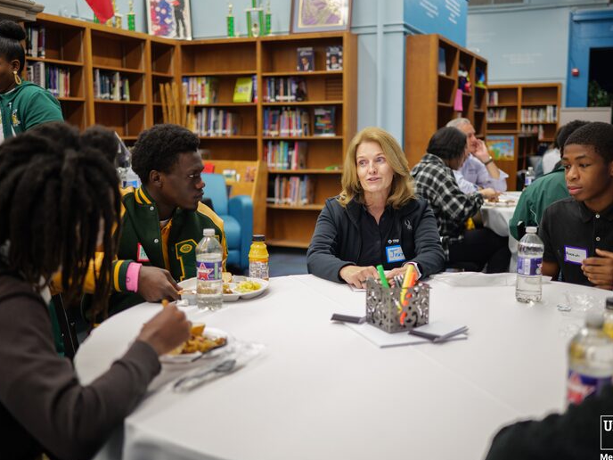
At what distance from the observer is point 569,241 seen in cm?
242

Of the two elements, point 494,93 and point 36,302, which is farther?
point 494,93

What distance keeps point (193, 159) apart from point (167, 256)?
15.6 inches

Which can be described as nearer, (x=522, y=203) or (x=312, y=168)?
(x=522, y=203)

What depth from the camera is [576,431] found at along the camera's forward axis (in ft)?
2.61

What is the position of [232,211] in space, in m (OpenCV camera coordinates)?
(-0.67, -0.17, 5.52)

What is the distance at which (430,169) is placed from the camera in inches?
163

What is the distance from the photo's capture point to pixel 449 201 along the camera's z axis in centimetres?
407

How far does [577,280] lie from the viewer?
7.74 feet

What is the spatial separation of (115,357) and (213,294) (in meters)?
0.50

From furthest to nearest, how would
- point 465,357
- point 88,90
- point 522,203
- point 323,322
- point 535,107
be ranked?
point 535,107
point 88,90
point 522,203
point 323,322
point 465,357

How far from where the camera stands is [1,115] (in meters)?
3.21

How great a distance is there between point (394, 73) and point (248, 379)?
5.94m

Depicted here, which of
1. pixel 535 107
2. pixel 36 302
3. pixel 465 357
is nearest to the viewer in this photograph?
pixel 36 302

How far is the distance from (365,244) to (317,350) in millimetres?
1147

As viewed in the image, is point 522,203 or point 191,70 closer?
point 522,203

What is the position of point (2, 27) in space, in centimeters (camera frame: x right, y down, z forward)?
(-168, -112, 337)

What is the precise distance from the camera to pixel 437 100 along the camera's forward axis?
689cm

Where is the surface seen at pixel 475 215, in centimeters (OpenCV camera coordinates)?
(124, -11, 433)

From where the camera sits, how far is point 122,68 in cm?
677

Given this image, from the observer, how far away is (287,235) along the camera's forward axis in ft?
23.7

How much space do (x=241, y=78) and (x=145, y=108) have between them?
3.85 ft

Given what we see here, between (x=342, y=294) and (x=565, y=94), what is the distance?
1204 cm
